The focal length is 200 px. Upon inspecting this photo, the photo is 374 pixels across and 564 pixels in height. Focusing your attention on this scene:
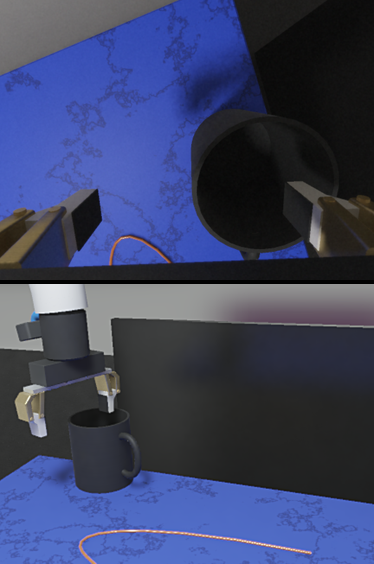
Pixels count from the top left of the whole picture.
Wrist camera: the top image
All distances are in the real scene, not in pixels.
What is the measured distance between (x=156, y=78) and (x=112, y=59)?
0.047 metres

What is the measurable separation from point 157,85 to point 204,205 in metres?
0.130

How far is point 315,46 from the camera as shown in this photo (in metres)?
0.578

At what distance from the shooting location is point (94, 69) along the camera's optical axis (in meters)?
0.212

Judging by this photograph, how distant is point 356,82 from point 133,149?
0.545m

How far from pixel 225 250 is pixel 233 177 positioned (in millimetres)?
98

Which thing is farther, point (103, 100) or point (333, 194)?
point (103, 100)

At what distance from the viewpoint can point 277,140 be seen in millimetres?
195

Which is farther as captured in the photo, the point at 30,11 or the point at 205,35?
the point at 30,11

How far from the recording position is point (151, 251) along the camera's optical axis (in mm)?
251

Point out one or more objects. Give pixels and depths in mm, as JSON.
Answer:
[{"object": "mug", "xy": [255, 177], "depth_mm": 227}]

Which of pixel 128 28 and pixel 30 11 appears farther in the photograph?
pixel 30 11

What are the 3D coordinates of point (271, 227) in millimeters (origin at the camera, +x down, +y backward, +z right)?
(66, -151, 63)

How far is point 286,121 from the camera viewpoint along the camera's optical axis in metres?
0.116

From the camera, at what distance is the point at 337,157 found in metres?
0.651

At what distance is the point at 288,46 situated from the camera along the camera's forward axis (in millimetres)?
710

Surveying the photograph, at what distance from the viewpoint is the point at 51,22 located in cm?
43.5

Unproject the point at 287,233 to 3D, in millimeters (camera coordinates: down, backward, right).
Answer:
(65, -138, 70)
